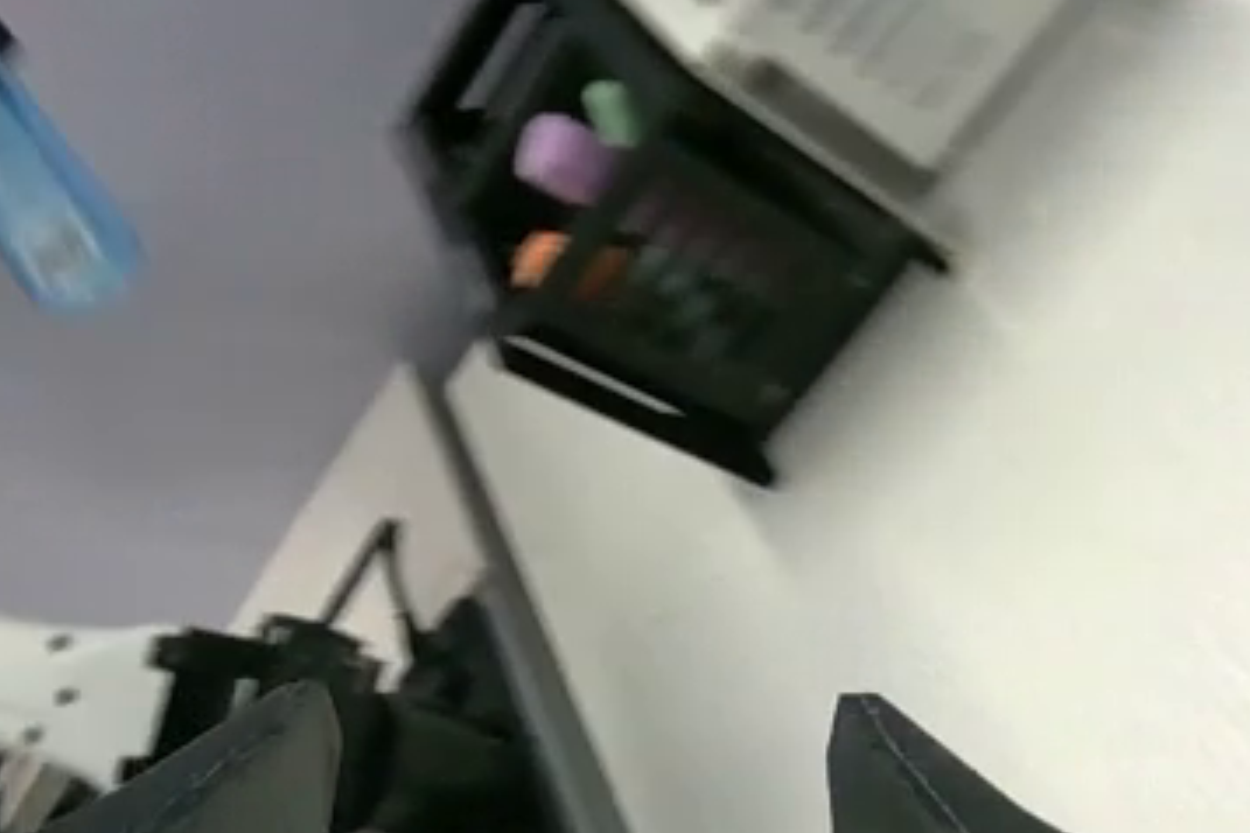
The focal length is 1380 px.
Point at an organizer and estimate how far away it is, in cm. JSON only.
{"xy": [726, 264], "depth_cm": 46.7}
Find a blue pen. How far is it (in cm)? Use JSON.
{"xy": [57, 229], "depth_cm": 29.1}
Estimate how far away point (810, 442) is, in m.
0.513
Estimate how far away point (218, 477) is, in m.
0.809
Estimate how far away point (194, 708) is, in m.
0.502
